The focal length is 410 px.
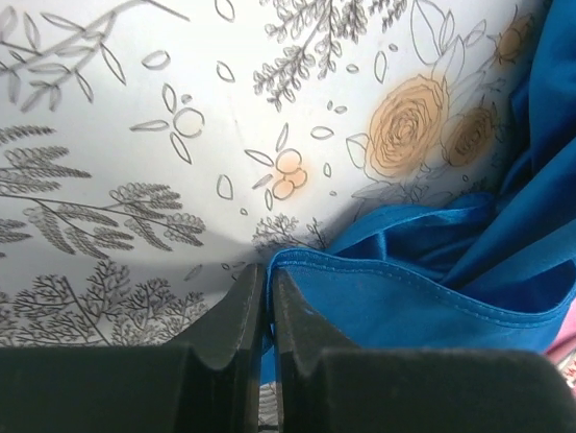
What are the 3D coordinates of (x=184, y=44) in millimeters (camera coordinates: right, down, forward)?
(-25, -41, 97)

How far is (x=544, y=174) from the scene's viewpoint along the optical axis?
5.78 inches

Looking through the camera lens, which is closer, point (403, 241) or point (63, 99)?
point (63, 99)

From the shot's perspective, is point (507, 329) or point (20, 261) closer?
point (20, 261)

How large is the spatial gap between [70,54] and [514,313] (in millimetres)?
159

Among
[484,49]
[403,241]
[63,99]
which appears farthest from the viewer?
[403,241]

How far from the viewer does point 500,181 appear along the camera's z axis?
0.211m

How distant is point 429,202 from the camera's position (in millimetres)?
188

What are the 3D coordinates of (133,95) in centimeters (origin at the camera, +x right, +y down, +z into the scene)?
(-3.7, -2.9, 9.7)

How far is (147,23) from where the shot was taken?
9.1 cm

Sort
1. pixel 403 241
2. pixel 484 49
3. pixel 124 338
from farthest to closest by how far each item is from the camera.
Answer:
pixel 403 241 → pixel 484 49 → pixel 124 338

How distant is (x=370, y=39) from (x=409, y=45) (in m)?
0.018

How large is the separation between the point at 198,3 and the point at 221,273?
8.4 cm

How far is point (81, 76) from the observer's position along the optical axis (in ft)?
0.292

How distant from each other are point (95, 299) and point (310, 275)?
7.5 centimetres

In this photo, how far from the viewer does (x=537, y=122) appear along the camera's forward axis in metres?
0.163

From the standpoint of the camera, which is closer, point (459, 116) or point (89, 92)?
point (89, 92)

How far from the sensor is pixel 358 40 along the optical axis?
123 mm

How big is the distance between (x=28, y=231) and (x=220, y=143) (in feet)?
0.179

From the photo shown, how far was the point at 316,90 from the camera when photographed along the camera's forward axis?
4.88 inches

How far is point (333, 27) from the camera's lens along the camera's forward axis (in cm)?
11.6

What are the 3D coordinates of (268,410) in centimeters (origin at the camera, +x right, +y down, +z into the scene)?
(-1.0, 10.1, 20.9)

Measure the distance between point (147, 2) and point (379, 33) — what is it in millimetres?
70
